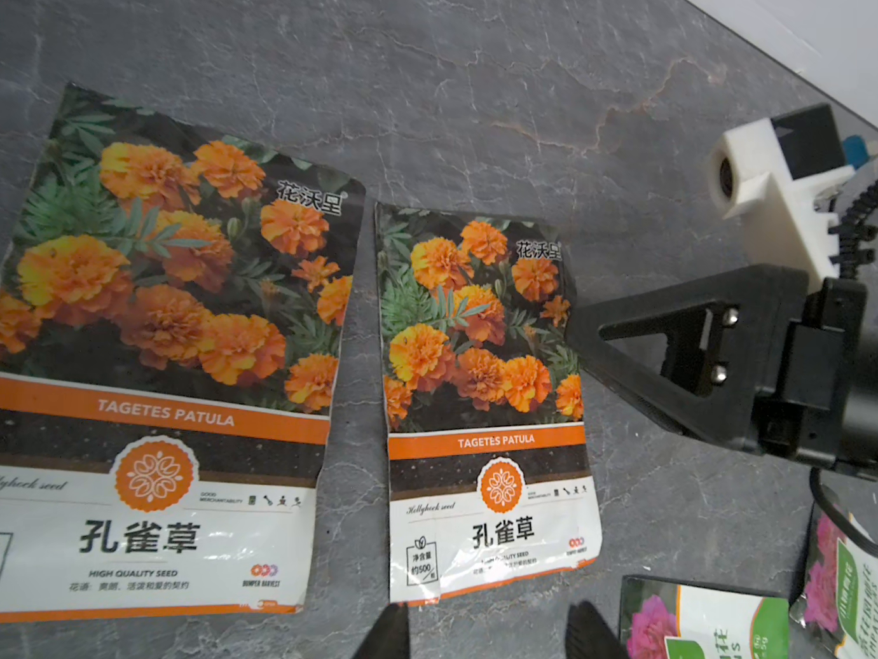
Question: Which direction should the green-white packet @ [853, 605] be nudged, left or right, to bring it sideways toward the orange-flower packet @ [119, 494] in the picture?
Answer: left

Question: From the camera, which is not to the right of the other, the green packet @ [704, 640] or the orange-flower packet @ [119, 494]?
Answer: the orange-flower packet

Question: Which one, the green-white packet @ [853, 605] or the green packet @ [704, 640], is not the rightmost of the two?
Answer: the green packet

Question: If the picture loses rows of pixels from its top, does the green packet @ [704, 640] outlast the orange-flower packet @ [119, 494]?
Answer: yes

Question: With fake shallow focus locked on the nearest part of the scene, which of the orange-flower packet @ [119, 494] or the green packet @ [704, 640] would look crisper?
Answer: the orange-flower packet

